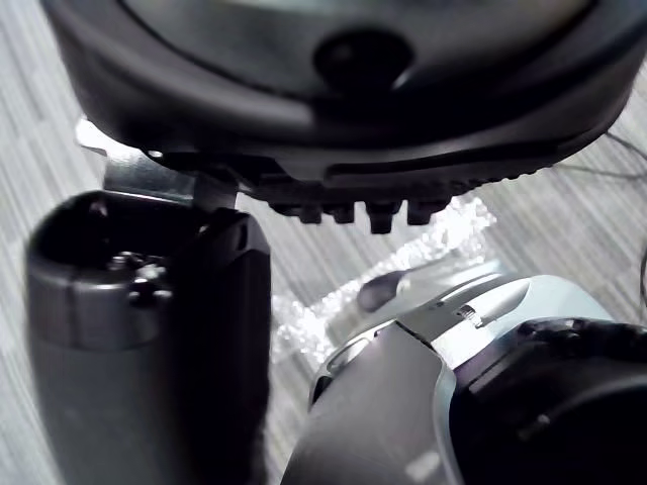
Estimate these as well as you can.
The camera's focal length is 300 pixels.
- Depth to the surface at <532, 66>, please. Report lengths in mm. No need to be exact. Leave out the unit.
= 43
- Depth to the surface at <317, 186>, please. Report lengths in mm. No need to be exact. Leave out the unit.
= 68
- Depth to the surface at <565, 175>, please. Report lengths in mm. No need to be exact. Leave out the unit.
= 568
